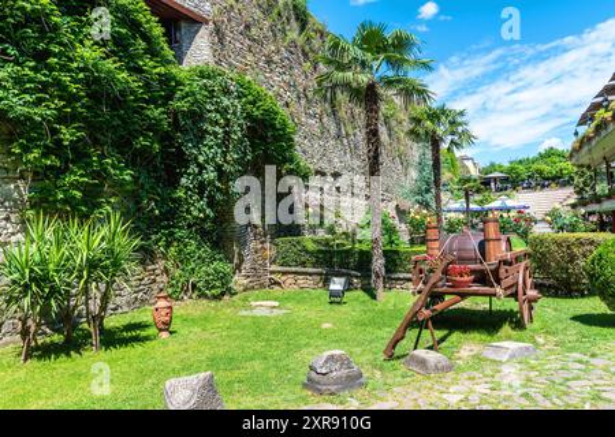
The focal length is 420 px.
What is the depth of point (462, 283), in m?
6.148
